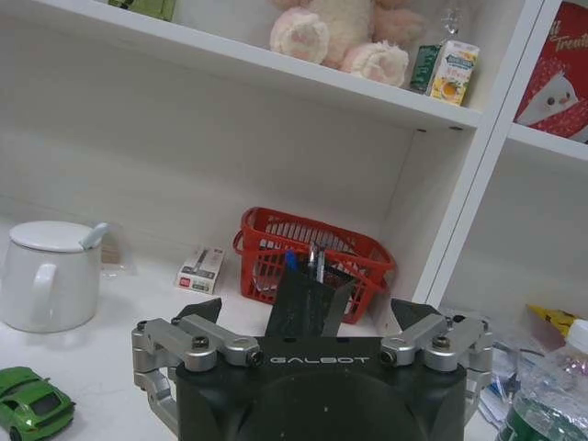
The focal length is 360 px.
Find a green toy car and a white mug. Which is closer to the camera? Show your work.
Green toy car: pixel (35, 409), depth: about 25.0 cm
White mug: pixel (50, 288), depth: about 32.2 cm
Depths: 25.0 < 32.2
Closer: green toy car
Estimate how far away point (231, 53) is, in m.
0.396
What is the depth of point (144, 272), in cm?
53.8
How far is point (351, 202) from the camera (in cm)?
66.5
